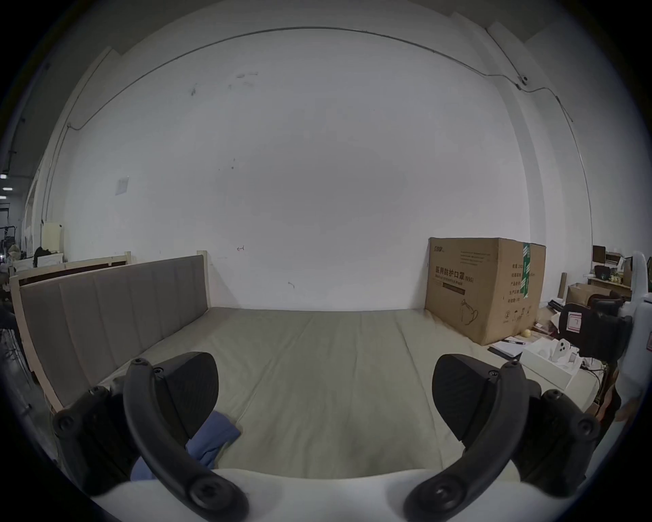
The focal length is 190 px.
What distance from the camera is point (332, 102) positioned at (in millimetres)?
1075

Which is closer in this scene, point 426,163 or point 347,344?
point 347,344

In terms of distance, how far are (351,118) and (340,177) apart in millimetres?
481

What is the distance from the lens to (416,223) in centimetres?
119.6

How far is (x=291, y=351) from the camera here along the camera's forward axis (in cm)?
70.9

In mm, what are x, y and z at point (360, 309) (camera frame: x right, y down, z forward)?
(223, 312, 1230)

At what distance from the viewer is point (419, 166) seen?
1.151 m

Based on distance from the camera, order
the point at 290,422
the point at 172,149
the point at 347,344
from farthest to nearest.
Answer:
the point at 172,149
the point at 347,344
the point at 290,422

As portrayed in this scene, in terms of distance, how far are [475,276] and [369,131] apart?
111.6 cm

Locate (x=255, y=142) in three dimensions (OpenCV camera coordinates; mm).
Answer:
(-473, -801, 1082)

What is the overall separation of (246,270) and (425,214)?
49.33 inches

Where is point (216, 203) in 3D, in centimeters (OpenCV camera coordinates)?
(-72.9, -39.0, 111.1)

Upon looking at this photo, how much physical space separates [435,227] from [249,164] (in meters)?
1.333

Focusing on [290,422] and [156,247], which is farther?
[156,247]

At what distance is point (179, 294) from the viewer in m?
0.811

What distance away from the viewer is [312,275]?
1195mm

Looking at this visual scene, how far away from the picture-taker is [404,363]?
61.2cm

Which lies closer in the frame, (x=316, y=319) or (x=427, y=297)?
(x=316, y=319)

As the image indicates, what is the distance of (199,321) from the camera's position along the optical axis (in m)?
0.896

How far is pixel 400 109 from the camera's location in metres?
1.096

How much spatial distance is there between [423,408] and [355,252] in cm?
93.8

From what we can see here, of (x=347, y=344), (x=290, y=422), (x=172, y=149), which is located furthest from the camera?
(x=172, y=149)

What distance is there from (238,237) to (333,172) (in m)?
0.727
